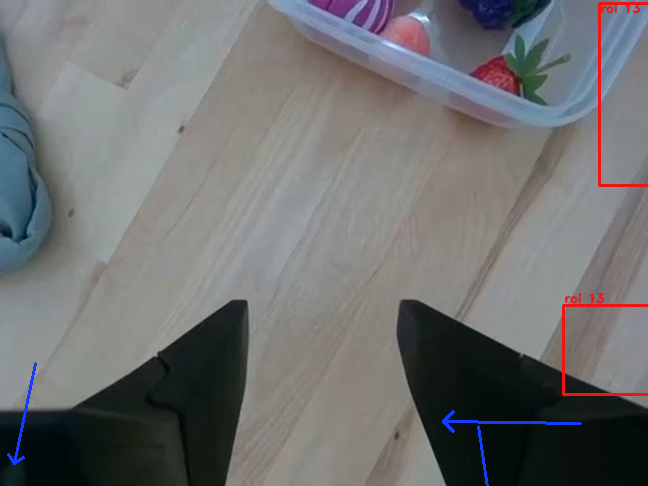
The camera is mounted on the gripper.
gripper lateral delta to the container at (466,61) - Right 90 millimetres
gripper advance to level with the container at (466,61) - 170 millimetres
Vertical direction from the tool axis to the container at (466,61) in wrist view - Up
